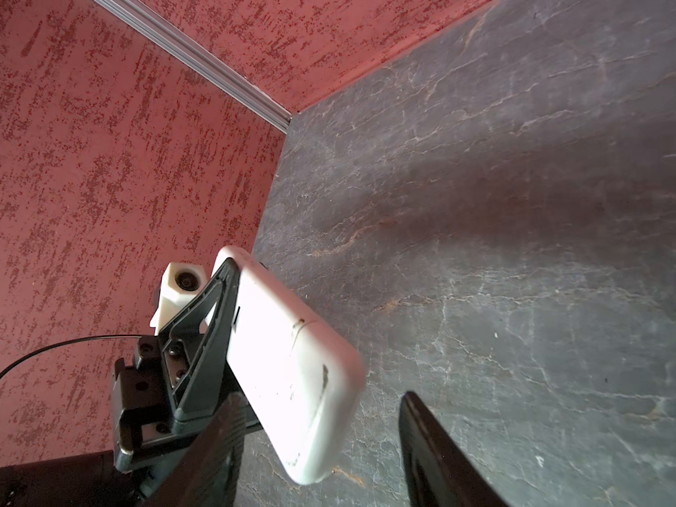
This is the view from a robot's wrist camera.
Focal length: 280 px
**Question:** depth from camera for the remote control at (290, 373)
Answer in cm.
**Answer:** Roughly 12.2 cm.

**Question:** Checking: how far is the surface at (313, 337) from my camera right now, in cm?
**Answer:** Roughly 11.8 cm.

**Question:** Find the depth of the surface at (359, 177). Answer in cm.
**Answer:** Roughly 42.9 cm.

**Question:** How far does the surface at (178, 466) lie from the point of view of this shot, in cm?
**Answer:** It's roughly 6.4 cm from the lens.

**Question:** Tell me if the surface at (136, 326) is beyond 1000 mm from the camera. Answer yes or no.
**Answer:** No.

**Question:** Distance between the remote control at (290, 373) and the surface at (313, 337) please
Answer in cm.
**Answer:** Estimated: 1.9 cm.

